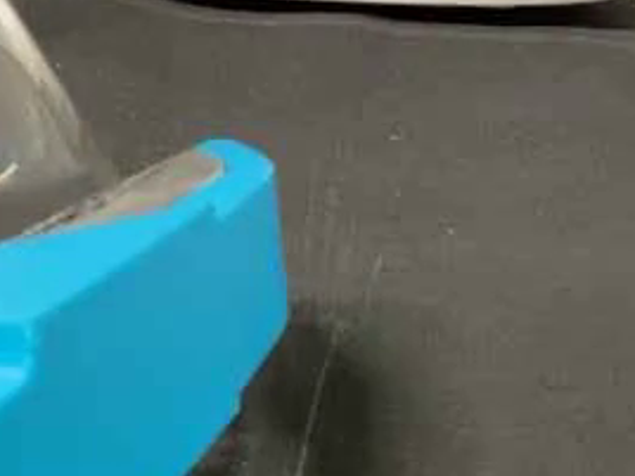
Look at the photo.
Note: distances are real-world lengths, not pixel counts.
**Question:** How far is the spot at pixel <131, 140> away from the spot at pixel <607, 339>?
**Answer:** Around 134 mm

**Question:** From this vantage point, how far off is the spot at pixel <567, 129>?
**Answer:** Around 284 mm

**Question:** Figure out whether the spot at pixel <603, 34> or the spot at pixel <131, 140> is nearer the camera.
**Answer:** The spot at pixel <131, 140>

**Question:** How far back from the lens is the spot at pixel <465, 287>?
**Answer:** Around 235 mm

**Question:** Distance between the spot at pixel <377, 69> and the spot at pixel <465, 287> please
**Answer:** Around 93 mm

